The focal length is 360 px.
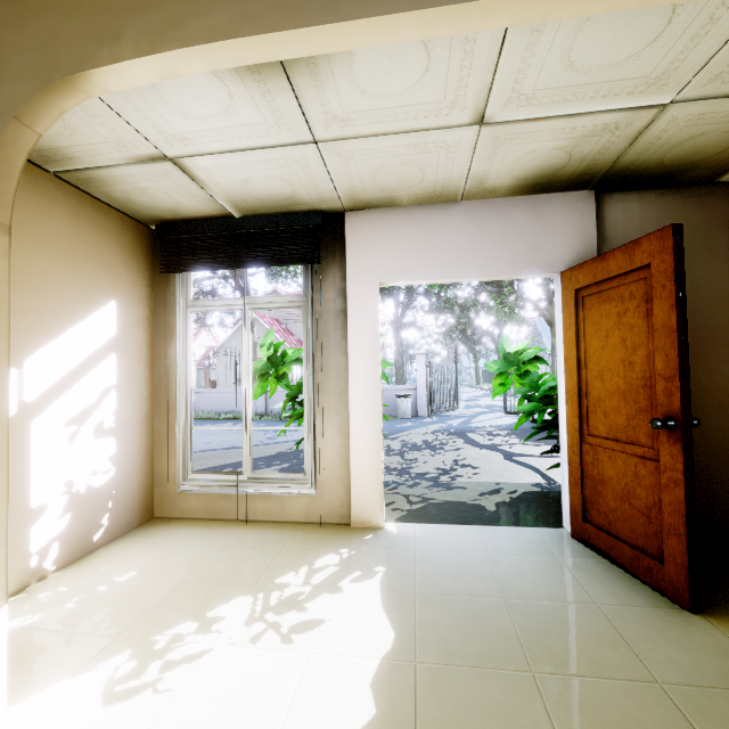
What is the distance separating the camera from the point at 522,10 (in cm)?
110

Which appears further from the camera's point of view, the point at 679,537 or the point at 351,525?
the point at 351,525

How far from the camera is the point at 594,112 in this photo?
206 centimetres

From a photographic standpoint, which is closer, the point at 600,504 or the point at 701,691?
the point at 701,691

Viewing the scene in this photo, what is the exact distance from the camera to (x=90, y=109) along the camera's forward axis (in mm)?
1967

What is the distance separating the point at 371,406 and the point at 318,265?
134cm

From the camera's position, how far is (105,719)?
140 cm

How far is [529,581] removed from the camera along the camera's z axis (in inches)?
89.4

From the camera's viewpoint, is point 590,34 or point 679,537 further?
point 679,537

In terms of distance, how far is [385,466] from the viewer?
6.61 m

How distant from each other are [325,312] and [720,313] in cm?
315

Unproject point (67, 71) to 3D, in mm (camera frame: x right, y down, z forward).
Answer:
(-1022, -1010, 1255)

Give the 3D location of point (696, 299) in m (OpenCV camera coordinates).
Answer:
(2.61, -0.51, 2.86)

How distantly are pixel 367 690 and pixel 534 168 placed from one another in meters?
3.21

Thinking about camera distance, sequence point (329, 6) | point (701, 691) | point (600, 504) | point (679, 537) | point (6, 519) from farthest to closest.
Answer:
1. point (600, 504)
2. point (679, 537)
3. point (701, 691)
4. point (6, 519)
5. point (329, 6)

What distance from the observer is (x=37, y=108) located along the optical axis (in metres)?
1.30

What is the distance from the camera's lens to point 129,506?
3.15m

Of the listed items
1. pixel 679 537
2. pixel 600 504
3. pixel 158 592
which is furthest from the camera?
pixel 600 504

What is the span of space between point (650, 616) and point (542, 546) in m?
0.82

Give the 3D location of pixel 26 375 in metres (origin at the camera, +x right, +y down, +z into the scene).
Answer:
(-2.17, 0.07, 2.34)

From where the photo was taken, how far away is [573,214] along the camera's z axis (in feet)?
9.73

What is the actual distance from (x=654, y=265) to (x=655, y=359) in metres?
0.54

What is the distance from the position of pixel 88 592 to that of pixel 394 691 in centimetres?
197
